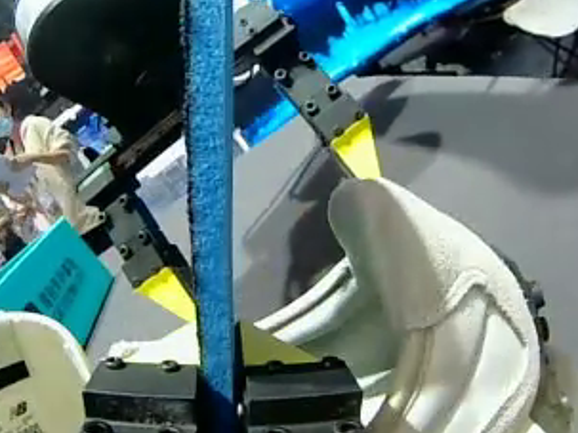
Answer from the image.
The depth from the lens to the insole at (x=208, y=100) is 7 cm.
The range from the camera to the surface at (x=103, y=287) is 60 cm.
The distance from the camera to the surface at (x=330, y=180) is 47 cm.
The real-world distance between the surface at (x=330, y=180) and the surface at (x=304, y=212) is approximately 6 cm.
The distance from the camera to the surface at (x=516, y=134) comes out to 30 cm.
